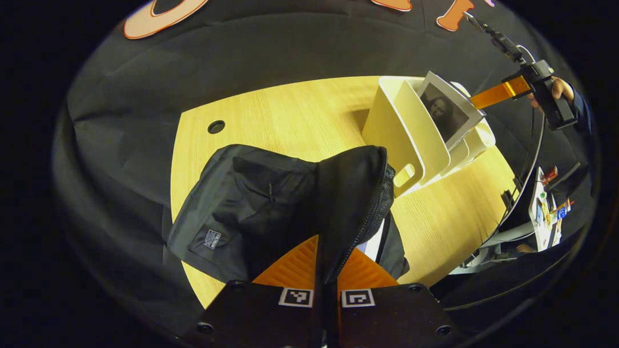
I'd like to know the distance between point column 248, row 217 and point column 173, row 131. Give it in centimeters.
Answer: roughly 47.8 centimeters
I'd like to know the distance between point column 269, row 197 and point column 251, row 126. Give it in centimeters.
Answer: roughly 27.2 centimeters
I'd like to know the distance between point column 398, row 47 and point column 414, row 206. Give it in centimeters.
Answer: roughly 63.1 centimeters
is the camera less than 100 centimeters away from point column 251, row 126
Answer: yes
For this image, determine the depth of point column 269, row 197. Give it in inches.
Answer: roughly 13.5 inches
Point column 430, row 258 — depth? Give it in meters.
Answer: roughly 0.325 meters
